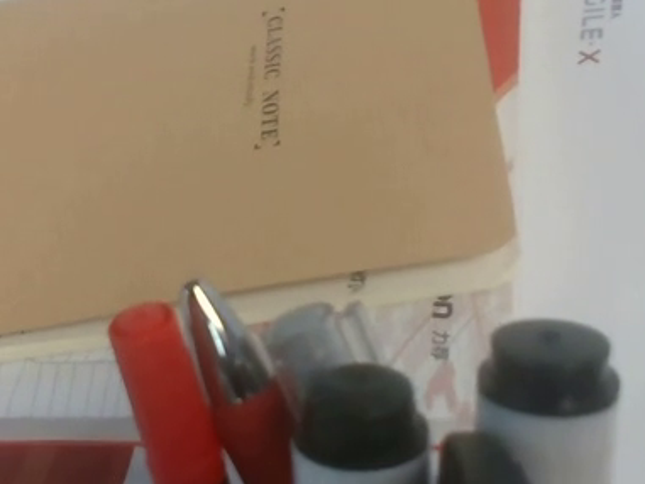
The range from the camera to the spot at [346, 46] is 0.275 m.
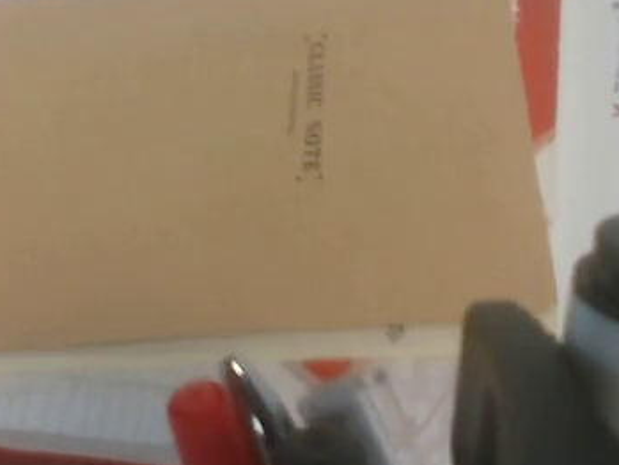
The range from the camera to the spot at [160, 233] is 0.266 m.
